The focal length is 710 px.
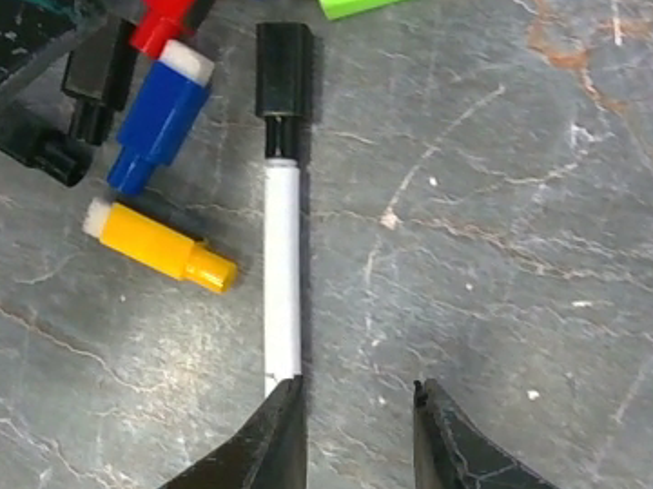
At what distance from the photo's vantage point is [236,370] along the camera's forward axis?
19.6 cm

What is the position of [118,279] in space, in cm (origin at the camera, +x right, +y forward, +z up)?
(-5.8, 20.2, -1.0)

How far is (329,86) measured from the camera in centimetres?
19.1

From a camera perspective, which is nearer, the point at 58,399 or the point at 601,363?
the point at 601,363

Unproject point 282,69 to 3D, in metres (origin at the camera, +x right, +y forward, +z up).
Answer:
(-0.011, 0.181, 0.043)

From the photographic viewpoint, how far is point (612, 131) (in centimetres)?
17.9

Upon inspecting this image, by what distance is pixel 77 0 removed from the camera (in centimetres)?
13.7

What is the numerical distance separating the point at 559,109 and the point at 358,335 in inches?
3.09

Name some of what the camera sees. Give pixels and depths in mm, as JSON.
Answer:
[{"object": "pen", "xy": [283, 276], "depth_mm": 185}]

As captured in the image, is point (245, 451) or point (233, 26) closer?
point (245, 451)

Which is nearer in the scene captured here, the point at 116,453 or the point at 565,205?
the point at 565,205

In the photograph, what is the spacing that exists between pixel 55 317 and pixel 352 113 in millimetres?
102

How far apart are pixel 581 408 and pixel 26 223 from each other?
0.16 m

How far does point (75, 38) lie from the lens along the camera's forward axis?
0.14 m

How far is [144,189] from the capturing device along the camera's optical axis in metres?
0.20

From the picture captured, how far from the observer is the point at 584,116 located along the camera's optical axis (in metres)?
0.18

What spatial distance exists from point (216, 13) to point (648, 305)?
0.14 m

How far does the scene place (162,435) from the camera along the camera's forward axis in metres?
0.20
